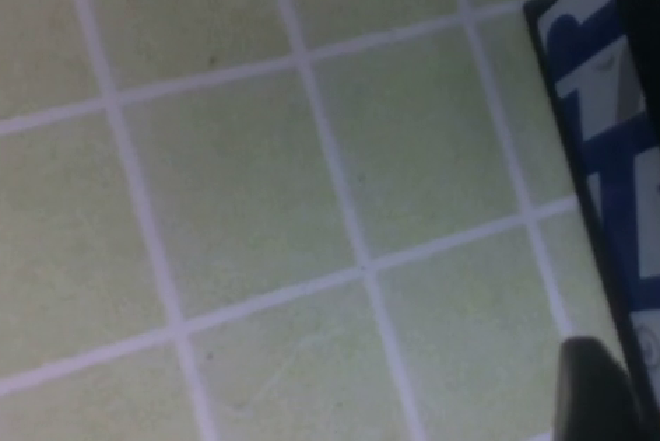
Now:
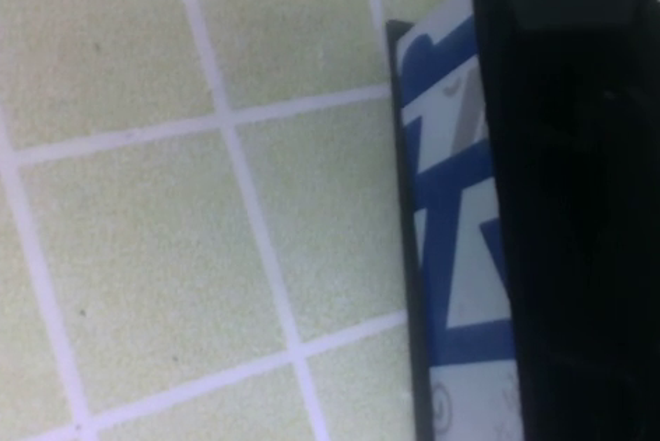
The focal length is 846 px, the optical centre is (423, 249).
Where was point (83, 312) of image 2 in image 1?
[360, 178]
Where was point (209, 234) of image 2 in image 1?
[453, 115]
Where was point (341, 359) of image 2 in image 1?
[565, 222]
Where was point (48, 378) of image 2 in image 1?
[337, 229]
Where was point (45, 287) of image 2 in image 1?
[331, 157]
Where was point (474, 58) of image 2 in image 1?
moved
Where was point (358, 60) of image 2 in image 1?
out of view
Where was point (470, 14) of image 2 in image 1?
moved
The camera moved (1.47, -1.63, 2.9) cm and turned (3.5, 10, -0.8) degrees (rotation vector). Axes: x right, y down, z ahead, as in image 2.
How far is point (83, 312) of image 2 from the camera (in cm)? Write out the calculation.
Match in image 1: (360, 178)
Lens distortion: small
Corrected for the turn = (360, 178) rotated by (-3.5, -10, 0.8) degrees = (209, 227)
Parallax in x = 209 − 83 = 126 px
Pixels from centre = 209 − 423 = -214 px
Depth = (focal length × move right − pixels from centre × move ahead) ÷ parallax = (846 × 1.47 − (-214) × 2.9) ÷ 126 = (1243.62 − (-620.6)) ÷ 126 = 1864.22 ÷ 126 = 14.8 cm
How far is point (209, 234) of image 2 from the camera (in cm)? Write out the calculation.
Match in image 1: (453, 115)
Lens distortion: small
Corrected for the turn = (453, 115) rotated by (-3.5, -10, 0.8) degrees = (306, 166)
Parallax in x = 306 − 209 = 97 px
Pixels from centre = 306 − 423 = -117 px
Depth = (focal length × move right − pixels from centre × move ahead) ÷ parallax = (846 × 1.47 − (-117) × 2.9) ÷ 97 = (1243.62 − (-339.3)) ÷ 97 = 1582.92 ÷ 97 = 16.3 cm
